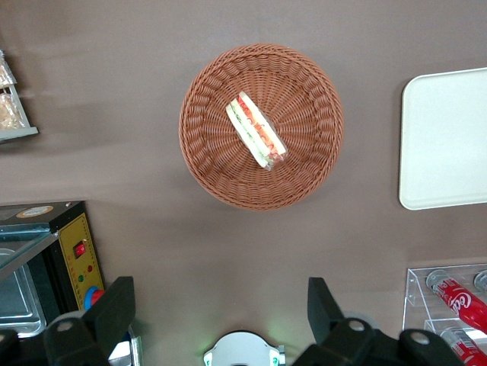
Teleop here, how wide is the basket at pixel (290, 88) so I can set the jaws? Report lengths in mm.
Approx. 288 millimeters
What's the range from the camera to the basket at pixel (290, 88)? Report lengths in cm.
Approx. 54.2 centimeters
